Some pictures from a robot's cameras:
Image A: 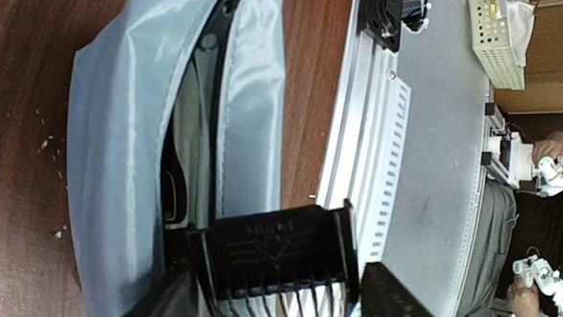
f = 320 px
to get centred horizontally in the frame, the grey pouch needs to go right.
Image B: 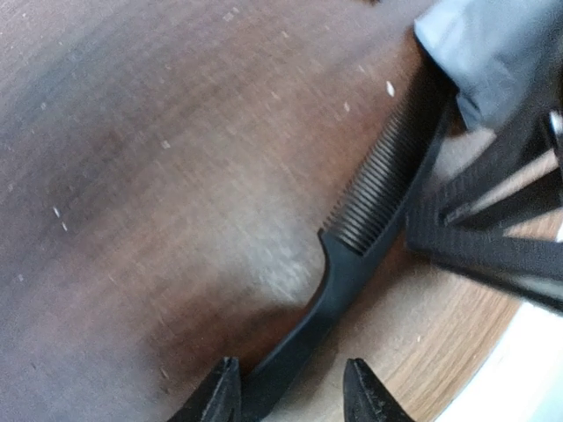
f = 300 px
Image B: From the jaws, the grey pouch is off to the right as seen in the photo.
